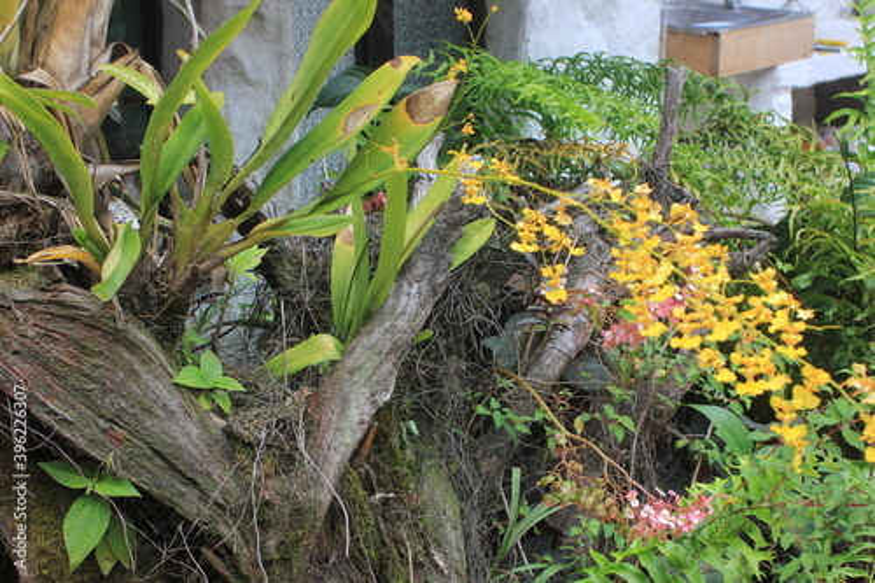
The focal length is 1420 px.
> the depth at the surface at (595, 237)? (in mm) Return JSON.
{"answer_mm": 2791}
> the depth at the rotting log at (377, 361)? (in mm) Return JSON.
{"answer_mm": 2377}
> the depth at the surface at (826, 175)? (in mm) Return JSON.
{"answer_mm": 3261}
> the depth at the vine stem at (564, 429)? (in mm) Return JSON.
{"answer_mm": 2515}
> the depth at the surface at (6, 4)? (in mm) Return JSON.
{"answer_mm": 2201}
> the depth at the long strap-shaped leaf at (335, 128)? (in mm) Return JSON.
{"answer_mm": 2308}
